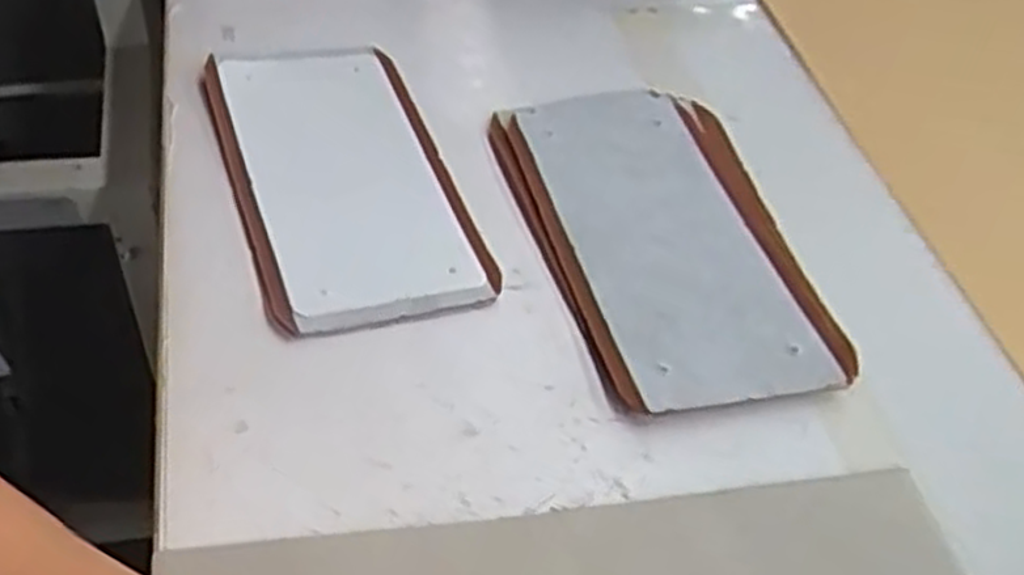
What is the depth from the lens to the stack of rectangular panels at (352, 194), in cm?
58.4
